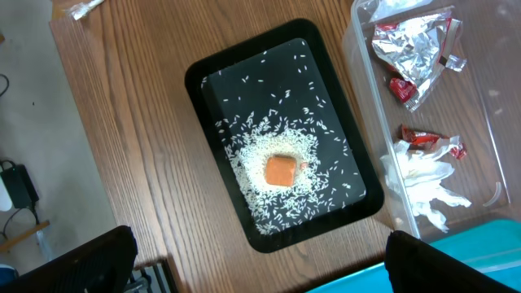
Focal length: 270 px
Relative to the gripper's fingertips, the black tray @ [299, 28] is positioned 53 mm to the right, 59 mm up and 331 mm forward.
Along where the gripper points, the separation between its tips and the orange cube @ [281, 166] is 237 mm.
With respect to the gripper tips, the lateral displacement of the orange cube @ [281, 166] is 27 mm to the right.
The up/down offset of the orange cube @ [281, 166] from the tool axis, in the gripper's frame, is 107 mm down.
